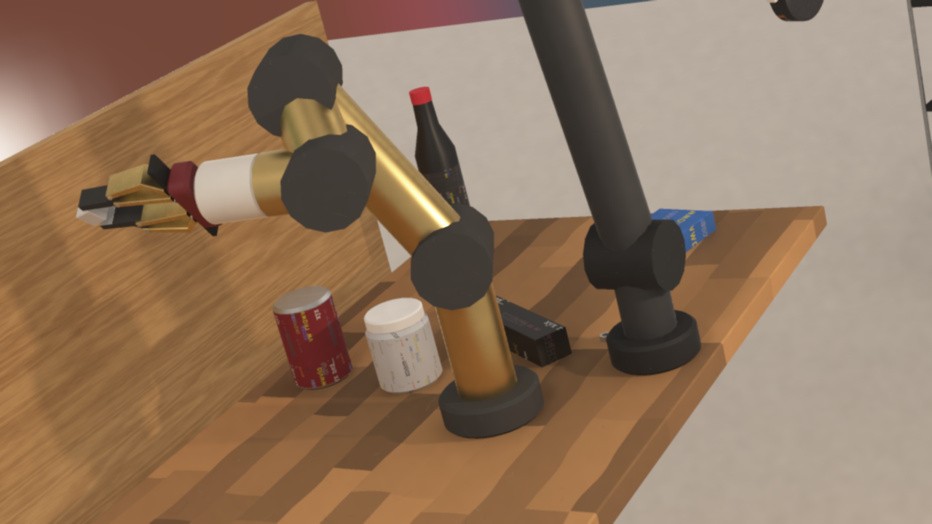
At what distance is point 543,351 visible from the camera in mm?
1808

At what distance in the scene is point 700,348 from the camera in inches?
68.77

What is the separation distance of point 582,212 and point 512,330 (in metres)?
2.681

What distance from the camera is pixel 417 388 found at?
182.7 centimetres

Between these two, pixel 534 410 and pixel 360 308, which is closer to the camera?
pixel 534 410

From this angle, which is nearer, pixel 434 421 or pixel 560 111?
pixel 560 111

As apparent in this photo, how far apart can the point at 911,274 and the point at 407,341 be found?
208.1cm

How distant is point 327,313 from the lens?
1885mm

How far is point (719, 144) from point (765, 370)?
1.593 metres

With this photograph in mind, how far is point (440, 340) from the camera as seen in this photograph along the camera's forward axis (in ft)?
6.431

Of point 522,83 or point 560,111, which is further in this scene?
point 522,83

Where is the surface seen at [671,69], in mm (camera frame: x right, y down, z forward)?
(752, -704, 5712)

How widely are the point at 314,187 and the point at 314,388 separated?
17.80 inches

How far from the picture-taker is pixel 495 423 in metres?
1.670

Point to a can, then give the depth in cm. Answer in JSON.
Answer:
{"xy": [312, 338], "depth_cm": 188.1}

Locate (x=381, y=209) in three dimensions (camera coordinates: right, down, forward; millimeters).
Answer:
(-87, -55, 1615)

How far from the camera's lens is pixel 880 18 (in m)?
5.675

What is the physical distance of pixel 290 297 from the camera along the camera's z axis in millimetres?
1910
